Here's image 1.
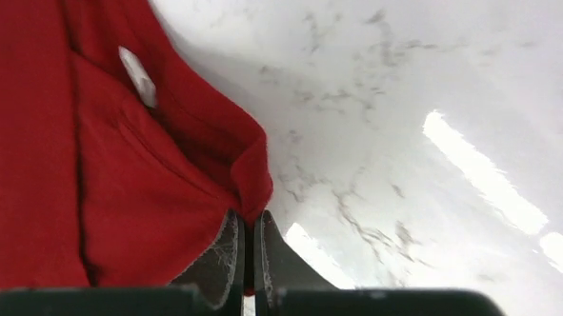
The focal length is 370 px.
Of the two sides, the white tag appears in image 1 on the left.
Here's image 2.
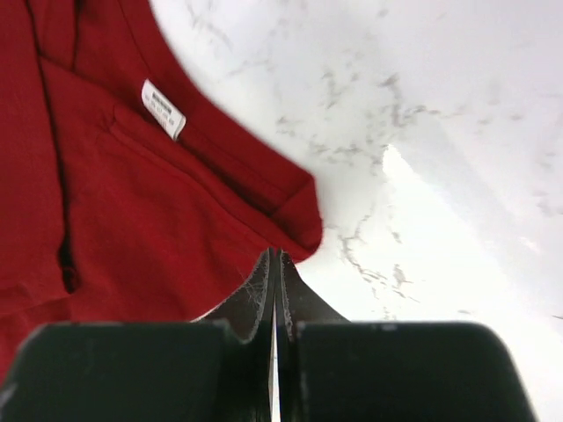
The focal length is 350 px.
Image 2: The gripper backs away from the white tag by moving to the right.
